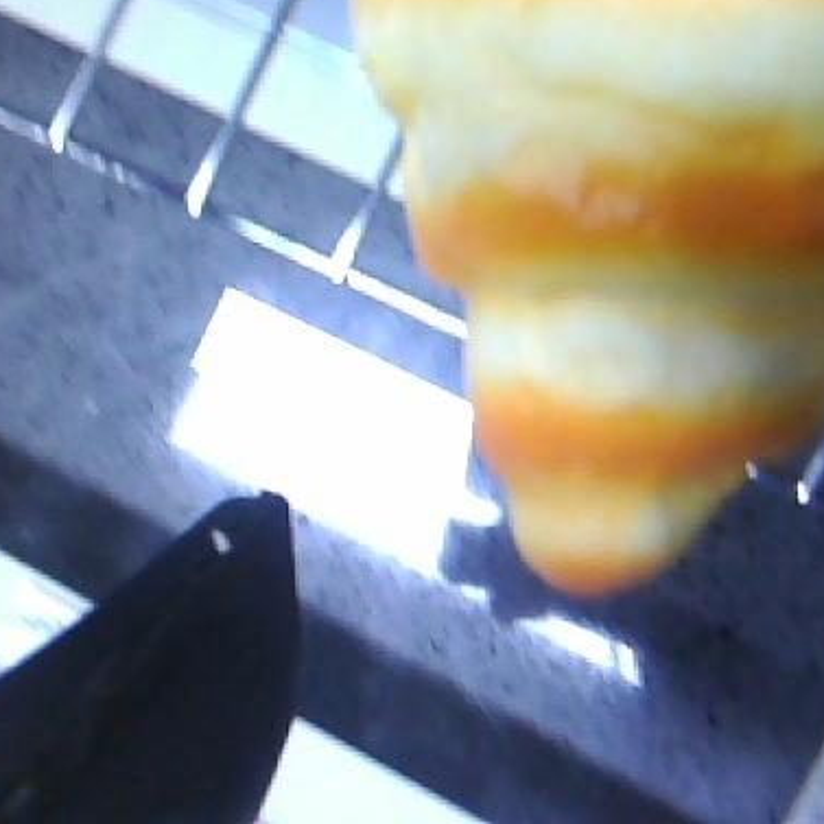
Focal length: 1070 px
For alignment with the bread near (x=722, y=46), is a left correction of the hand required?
no

